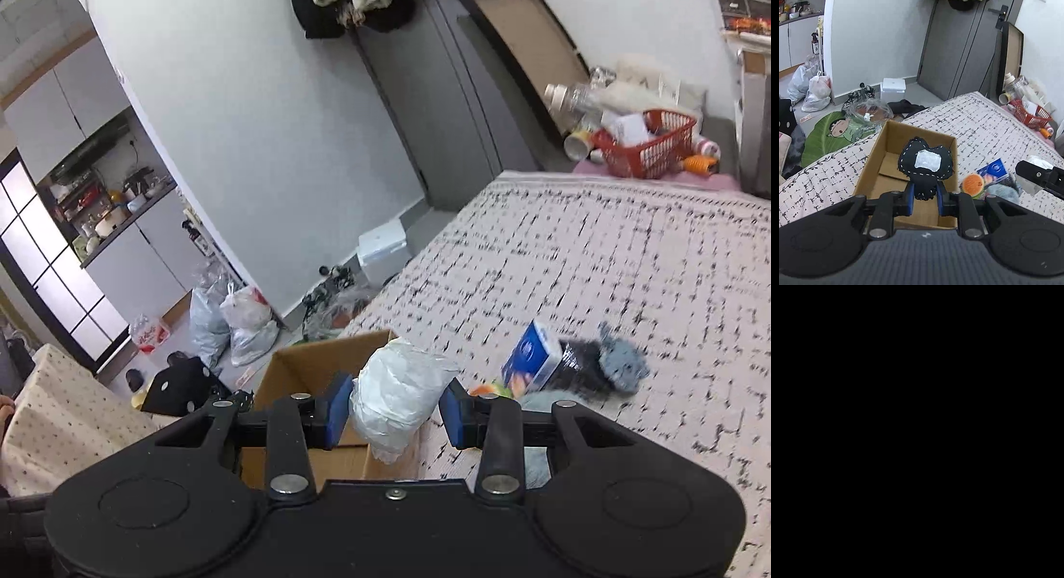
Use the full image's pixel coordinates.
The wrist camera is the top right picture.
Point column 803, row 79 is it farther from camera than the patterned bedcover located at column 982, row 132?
Yes.
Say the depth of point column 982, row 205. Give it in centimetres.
It's 8.9 cm away.
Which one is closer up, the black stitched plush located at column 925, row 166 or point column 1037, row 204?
The black stitched plush located at column 925, row 166.
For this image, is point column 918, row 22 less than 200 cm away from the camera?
Yes.
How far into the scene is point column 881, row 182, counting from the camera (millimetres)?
Close to 334 mm.
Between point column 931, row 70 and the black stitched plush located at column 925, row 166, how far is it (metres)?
approx 1.554 m
